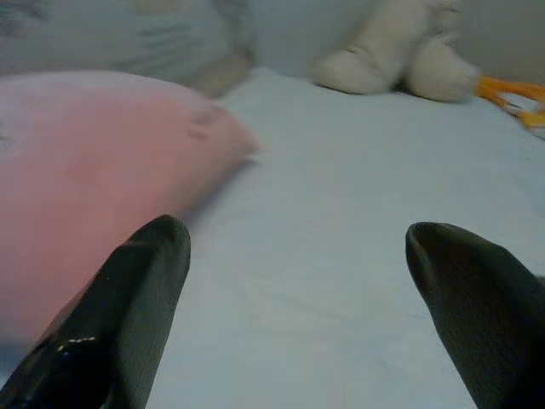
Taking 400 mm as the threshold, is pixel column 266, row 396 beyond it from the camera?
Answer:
no
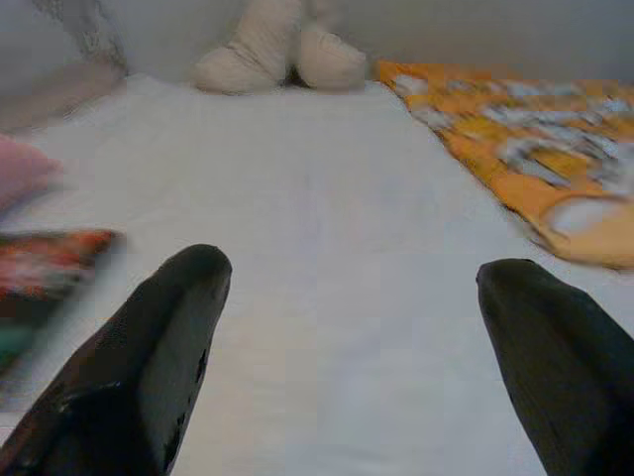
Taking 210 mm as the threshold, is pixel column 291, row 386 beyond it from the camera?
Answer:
yes
